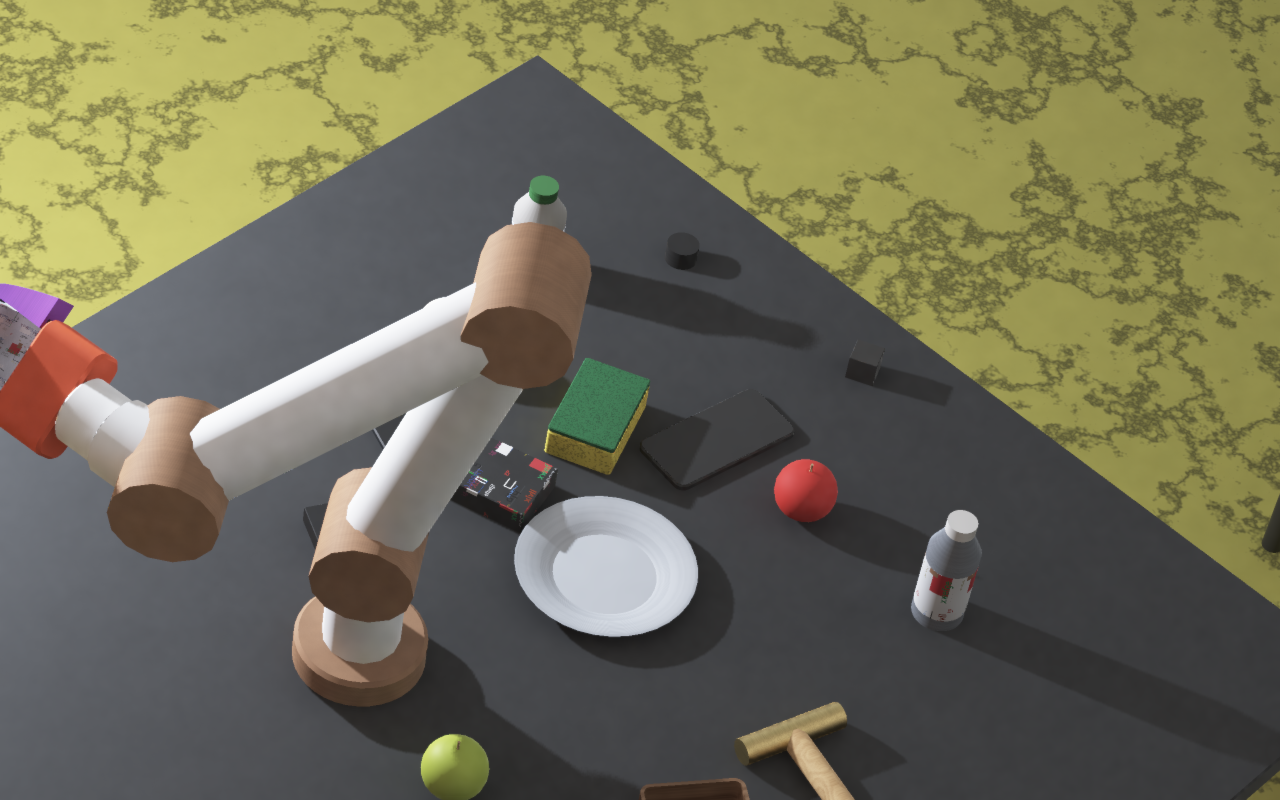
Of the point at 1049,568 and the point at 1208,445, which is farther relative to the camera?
the point at 1208,445

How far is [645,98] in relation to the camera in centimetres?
538.5

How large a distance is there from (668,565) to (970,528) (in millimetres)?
303

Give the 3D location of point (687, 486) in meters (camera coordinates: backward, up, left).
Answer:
(-3.767, -0.087, -0.048)

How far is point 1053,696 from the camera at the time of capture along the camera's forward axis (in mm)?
3647

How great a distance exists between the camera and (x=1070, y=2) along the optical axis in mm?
5659

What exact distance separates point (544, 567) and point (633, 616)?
10.3 centimetres

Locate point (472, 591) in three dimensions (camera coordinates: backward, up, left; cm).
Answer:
(-364.4, -18.6, 16.3)

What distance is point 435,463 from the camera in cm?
330.9

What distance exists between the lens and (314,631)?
353.8 cm

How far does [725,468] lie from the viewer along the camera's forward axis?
12.440 ft

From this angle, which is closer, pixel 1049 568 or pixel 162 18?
pixel 1049 568

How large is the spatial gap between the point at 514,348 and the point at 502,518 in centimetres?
55.4

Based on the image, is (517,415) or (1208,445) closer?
(517,415)

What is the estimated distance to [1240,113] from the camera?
5532 mm

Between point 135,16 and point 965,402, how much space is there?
1.883 meters

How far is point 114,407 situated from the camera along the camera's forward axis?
323.4 centimetres
